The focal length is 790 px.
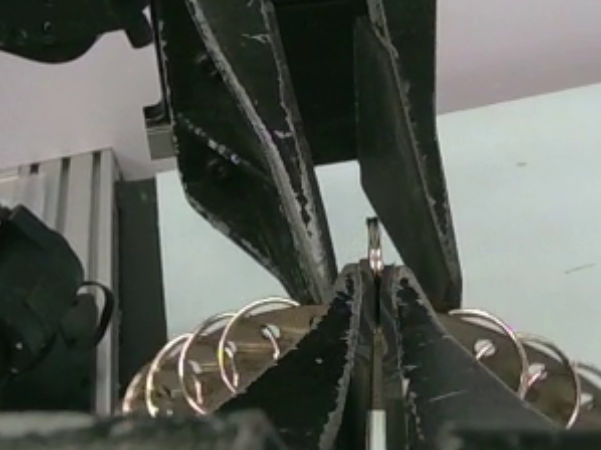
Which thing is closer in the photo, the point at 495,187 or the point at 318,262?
the point at 318,262

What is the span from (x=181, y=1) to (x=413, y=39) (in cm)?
5.5

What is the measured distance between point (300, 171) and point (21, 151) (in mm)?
668

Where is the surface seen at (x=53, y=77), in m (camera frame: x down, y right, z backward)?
(-0.135, -0.223, -0.738)

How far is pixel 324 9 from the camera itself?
0.21 meters

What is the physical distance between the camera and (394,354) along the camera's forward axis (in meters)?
0.10

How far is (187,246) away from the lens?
26.41 inches

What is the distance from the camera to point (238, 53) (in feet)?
0.57

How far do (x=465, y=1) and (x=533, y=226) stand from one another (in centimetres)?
25.4

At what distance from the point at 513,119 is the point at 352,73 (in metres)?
0.57

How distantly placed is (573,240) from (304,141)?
488mm

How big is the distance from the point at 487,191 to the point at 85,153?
0.39m

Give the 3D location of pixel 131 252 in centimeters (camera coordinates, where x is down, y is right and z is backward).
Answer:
(2.2, -14.0, -68.2)

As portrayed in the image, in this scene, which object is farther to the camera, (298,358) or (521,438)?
(298,358)

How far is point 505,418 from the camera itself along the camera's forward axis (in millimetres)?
78

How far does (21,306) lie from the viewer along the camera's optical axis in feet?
1.52

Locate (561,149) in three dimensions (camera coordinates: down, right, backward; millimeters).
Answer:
(-69, 241, -701)

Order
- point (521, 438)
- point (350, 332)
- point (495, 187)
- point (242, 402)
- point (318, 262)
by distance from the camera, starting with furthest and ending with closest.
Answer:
point (495, 187) → point (318, 262) → point (350, 332) → point (242, 402) → point (521, 438)

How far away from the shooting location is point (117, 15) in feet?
0.92

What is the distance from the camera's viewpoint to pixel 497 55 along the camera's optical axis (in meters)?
0.80

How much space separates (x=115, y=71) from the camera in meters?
0.74

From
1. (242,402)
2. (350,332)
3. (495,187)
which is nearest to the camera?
(242,402)
